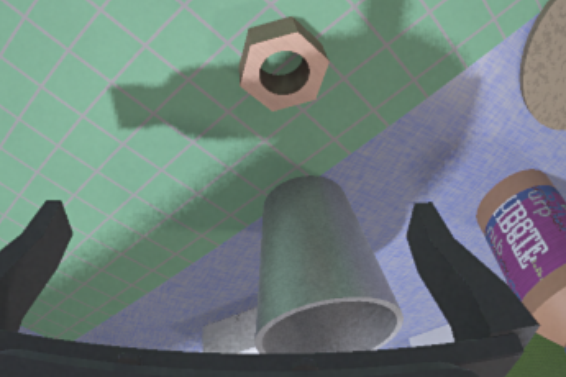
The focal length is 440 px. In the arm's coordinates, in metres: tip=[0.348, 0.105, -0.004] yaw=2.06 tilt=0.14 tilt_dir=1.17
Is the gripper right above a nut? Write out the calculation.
Nut: at (289, 82)
Spot straight below the gripper: (229, 81)
Offset right in the picture ≈ 0.026 m
Offset up in the picture ≈ 0.002 m
Picture right, in the arm's axes = (cos(yaw), sin(yaw)) = (cos(2.06), sin(2.06)) = (-0.470, 0.883)
Picture up, in the arm's axes = (-sin(yaw), cos(yaw)) = (-0.883, -0.470)
Move = offset right · picture right + offset up · picture up = 0.026 · (-0.470, 0.883) + 0.002 · (-0.883, -0.470) = (-0.014, 0.022) m
New position = tip + move = (0.348, 0.105) + (-0.014, 0.022) = (0.334, 0.127) m
Length of the move = √((-0.014)² + 0.022²) = 0.026 m
Lined up (within 0.02 m)? 0.026 ≥ 0.02, so no
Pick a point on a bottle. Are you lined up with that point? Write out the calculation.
Bottle: at (550, 264)
Spot straight below the gripper: (229, 81)
Offset right in the picture ≈ 0.164 m
Offset up in the picture ≈ -0.076 m
Picture right, in the arm's axes = (cos(yaw), sin(yaw)) = (cos(2.06), sin(2.06)) = (-0.470, 0.883)
Picture up, in the arm's axes = (-sin(yaw), cos(yaw)) = (-0.883, -0.470)
Move = offset right · picture right + offset up · picture up = 0.164 · (-0.470, 0.883) + (-0.076) · (-0.883, -0.470) = (-0.010, 0.181) m
New position = tip + move = (0.348, 0.105) + (-0.010, 0.181) = (0.338, 0.286) m
Length of the move = √((-0.010)² + 0.181²) = 0.181 m
Lined up (within 0.02 m)? 0.181 ≥ 0.02, so no
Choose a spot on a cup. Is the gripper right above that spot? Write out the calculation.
Cup: at (319, 271)
Spot straight below the gripper: (229, 81)
Offset right in the picture ≈ 0.033 m
Offset up in the picture ≈ -0.051 m
Picture right, in the arm's axes = (cos(yaw), sin(yaw)) = (cos(2.06), sin(2.06)) = (-0.470, 0.883)
Picture up, in the arm's axes = (-sin(yaw), cos(yaw)) = (-0.883, -0.470)
Move = offset right · picture right + offset up · picture up = 0.033 · (-0.470, 0.883) + (-0.051) · (-0.883, -0.470) = (0.030, 0.053) m
New position = tip + move = (0.348, 0.105) + (0.030, 0.053) = (0.378, 0.158) m
Length of the move = √(0.030² + 0.053²) = 0.061 m
Lined up (within 0.02 m)? 0.061 ≥ 0.02, so no
